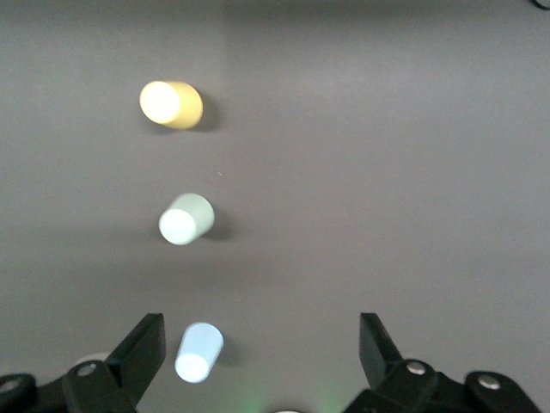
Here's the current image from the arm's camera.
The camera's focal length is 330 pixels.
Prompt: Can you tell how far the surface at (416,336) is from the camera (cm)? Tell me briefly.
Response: Estimated at 64.1 cm.

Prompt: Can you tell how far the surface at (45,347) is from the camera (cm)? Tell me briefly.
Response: Estimated at 66.4 cm.

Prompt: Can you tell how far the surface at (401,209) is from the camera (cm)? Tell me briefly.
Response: Estimated at 58.2 cm.

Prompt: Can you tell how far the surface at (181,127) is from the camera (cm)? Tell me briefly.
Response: Estimated at 54.1 cm.

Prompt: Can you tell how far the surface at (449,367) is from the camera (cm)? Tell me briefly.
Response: Estimated at 65.6 cm.

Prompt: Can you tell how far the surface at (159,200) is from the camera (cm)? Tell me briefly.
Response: Estimated at 58.9 cm.

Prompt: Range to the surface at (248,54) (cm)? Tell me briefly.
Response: 52.8 cm.

